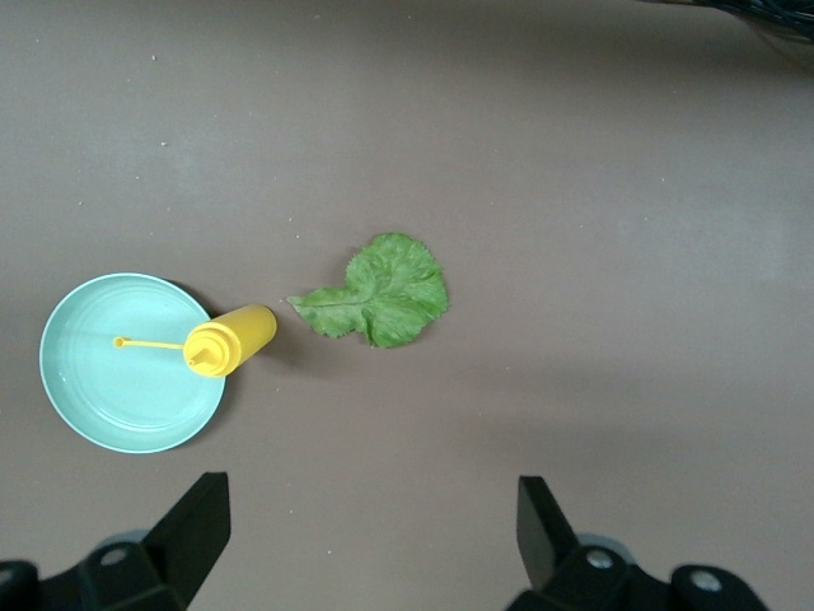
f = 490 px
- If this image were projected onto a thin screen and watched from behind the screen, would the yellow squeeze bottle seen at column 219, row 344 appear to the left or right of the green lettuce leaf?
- Right.
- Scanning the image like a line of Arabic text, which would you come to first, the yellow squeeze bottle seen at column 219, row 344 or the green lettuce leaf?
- The green lettuce leaf.
